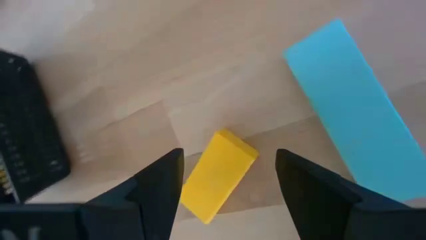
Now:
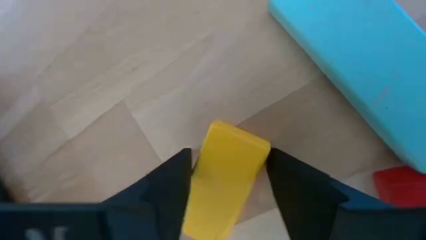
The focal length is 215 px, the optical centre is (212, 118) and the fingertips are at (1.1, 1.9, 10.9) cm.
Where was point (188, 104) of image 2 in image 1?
[209, 114]
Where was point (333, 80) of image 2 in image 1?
[322, 120]
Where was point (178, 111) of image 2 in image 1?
[201, 117]
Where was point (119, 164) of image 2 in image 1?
[149, 146]
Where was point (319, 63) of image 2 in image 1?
[313, 106]
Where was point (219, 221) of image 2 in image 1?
[211, 202]
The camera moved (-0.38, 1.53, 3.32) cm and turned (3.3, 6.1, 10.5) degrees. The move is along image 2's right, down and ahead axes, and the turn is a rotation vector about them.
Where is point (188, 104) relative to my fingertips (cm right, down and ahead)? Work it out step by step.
Same point in image 1: (209, 114)
Lens distortion: small
Corrected for the turn = (209, 114) rotated by (-3.3, -6.1, -10.5) degrees = (187, 129)
Parallax in y = 129 − 104 = 25 px
Pixels from centre = 129 − 118 = 11 px
Depth = (focal length × move down − pixels from centre × move ahead) ÷ parallax = (215 × 1.53 − 11 × 3.32) ÷ 25 = (328.95 − 36.52) ÷ 25 = 292.43 ÷ 25 = 11.7 cm
Right of the camera = (x − centre x) × depth ÷ focal length = (188 − 212) × 11.7 ÷ 215 = -1.3 cm
Down from the camera = (y − centre y) × depth ÷ focal length = (104 − 118) × 11.7 ÷ 215 = -0.8 cm
Offset = (right, down, depth) − fingertips = (-1.3, -0.8, 11.7) − (1.1, 1.9, 10.9) = (-2.4, -2.7, 0.8) cm
Would the fingertips close on that exact spot? no
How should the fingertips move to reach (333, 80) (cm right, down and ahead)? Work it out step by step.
Same point in image 1: (322, 120)
Lens distortion: small
Corrected for the turn = (322, 120) rotated by (-3.3, -6.1, -10.5) degrees = (294, 115)
Parallax in x = 294 − 333 = -39 px
Pixels from centre = 294 − 212 = 82 px
Depth = (focal length × move right − pixels from centre × move ahead) ÷ parallax = (215 × (-0.38) − 82 × 3.32) ÷ (-39) = (-81.7 − 272.24) ÷ (-39) = -353.94 ÷ (-39) = 9.1 cm
Right of the camera = (x − centre x) × depth ÷ focal length = (333 − 212) × 9.1 ÷ 215 = 5.1 cm
Down from the camera = (y − centre y) × depth ÷ focal length = (80 − 118) × 9.1 ÷ 215 = -1.6 cm
Offset = (right, down, depth) − fingertips = (5.1, -1.6, 9.1) − (1.1, 1.9, 10.9) = (4.0, -3.5, -1.8) cm
Would the fingertips close on that exact spot? no
